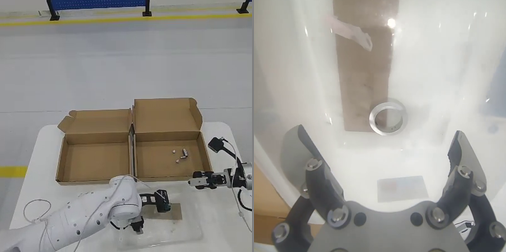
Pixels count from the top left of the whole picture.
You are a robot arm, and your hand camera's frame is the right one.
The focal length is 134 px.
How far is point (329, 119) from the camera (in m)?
0.18
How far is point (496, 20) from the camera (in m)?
0.13
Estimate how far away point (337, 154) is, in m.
0.22
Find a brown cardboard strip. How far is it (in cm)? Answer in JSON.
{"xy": [363, 77], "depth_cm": 15.7}
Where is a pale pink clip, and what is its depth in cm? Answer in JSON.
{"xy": [351, 33], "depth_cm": 13.3}
